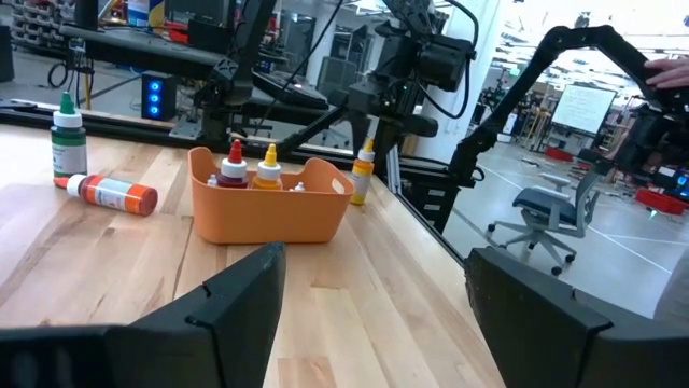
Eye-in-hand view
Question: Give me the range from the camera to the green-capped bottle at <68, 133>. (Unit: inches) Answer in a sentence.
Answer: Relative to the camera, the green-capped bottle at <68, 133> sits at a depth of 17.4 inches.

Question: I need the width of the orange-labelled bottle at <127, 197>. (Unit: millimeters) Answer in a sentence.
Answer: The breadth of the orange-labelled bottle at <127, 197> is about 35 millimeters.

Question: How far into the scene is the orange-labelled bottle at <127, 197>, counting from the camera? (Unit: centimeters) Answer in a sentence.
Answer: The camera sees the orange-labelled bottle at <127, 197> at a depth of 42.5 centimeters.

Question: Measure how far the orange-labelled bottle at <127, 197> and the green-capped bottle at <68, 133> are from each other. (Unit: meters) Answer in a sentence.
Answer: From the orange-labelled bottle at <127, 197> to the green-capped bottle at <68, 133> it is 0.123 meters.

